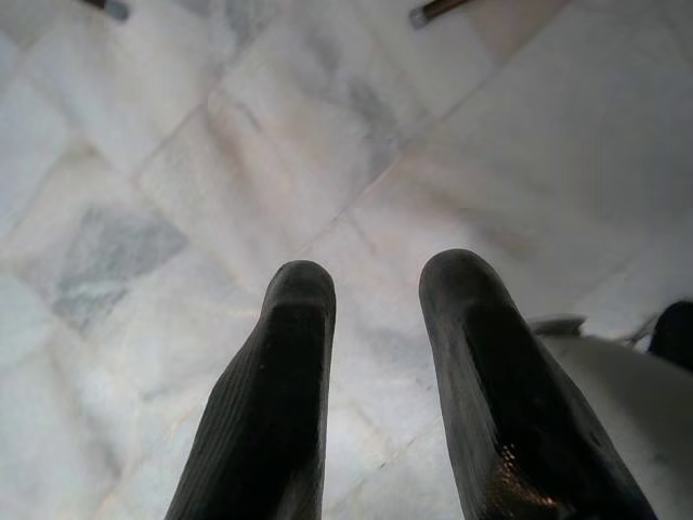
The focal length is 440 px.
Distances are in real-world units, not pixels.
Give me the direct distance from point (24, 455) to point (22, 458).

0.7 centimetres

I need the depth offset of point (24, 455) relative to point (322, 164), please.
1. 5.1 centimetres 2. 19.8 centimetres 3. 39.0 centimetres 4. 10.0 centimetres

4

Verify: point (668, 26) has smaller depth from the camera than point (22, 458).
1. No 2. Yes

2

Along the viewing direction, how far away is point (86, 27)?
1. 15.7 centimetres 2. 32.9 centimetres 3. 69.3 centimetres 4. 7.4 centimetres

3

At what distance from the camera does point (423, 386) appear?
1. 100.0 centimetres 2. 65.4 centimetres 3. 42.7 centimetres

2

